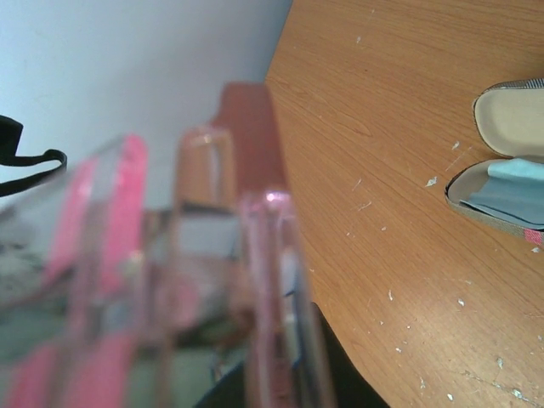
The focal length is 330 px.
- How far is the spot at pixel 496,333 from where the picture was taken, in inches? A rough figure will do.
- 10in
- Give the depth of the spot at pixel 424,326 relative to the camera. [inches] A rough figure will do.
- 12in
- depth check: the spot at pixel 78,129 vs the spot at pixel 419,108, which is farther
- The spot at pixel 78,129
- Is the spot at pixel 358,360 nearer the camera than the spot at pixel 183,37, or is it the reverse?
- The spot at pixel 358,360
